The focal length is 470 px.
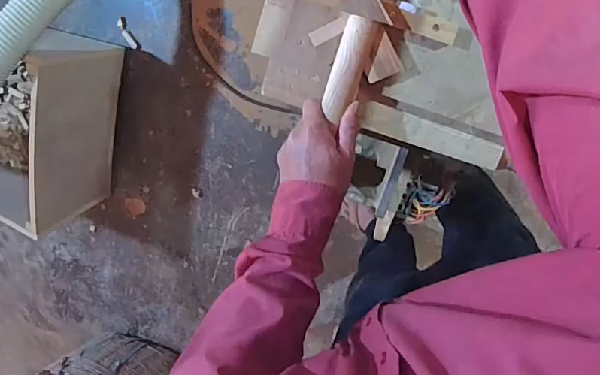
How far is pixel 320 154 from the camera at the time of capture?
54.4 centimetres

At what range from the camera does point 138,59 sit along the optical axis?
4.995 ft

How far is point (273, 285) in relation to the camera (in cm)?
47.5

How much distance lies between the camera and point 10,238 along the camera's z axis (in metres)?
1.966

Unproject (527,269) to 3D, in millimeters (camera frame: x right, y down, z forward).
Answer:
(147, 59, 277)

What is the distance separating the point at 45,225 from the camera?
126.8cm

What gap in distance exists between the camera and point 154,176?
166.4 cm

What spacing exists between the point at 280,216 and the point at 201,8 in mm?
1099

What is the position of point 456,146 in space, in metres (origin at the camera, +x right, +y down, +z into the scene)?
(0.207, -0.051, 0.590)

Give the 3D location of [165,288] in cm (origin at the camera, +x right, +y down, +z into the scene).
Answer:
(-54.9, 42.1, 181.1)

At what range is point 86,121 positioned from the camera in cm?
133.8

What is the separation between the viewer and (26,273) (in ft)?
6.690

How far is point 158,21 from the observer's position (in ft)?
4.796
